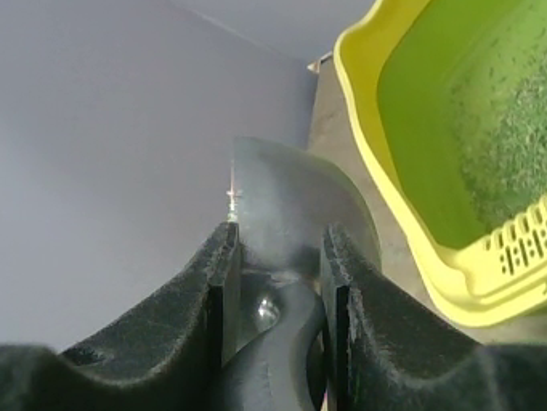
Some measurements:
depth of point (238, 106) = 0.977 metres
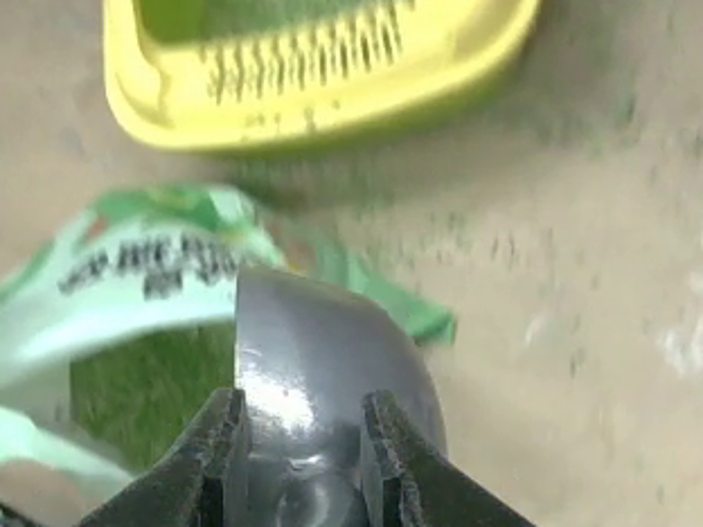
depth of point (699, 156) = 0.521 metres
